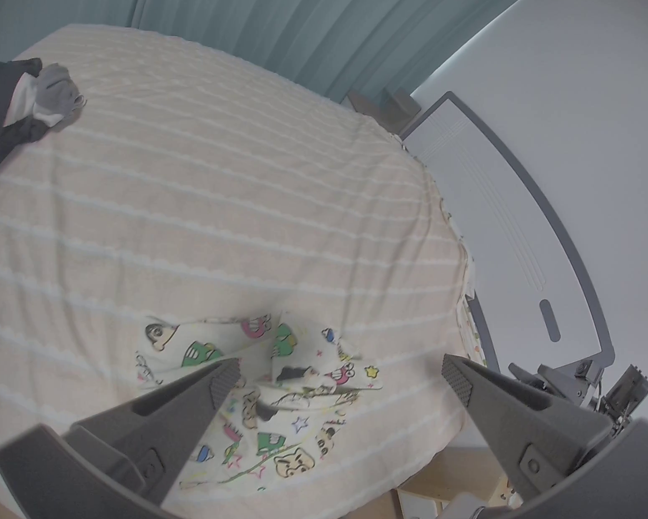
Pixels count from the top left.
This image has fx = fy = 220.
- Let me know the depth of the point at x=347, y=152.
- 72.2 centimeters or so.
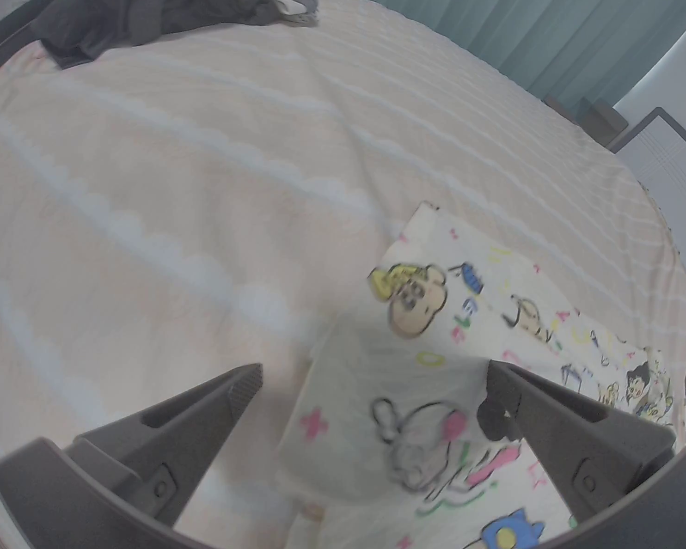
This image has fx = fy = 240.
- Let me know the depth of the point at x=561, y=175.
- 30.2 centimeters or so.
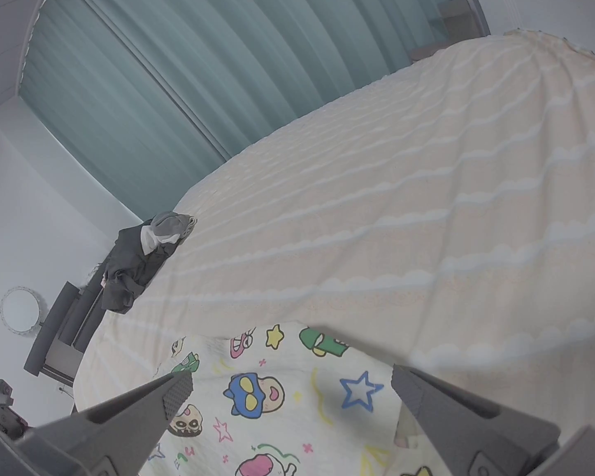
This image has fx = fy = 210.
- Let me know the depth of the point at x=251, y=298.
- 28.0 centimeters or so.
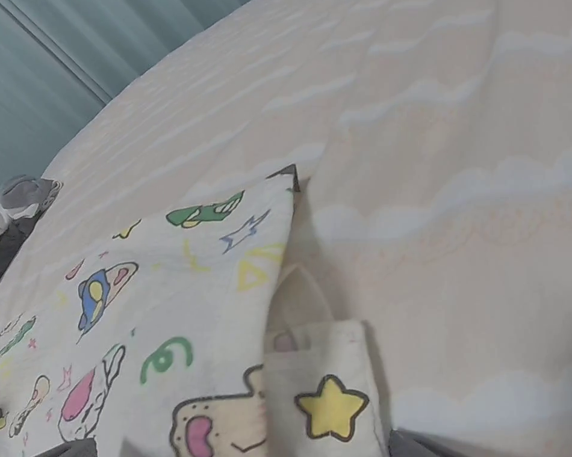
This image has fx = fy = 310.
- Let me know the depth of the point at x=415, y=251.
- 11.4 centimeters or so.
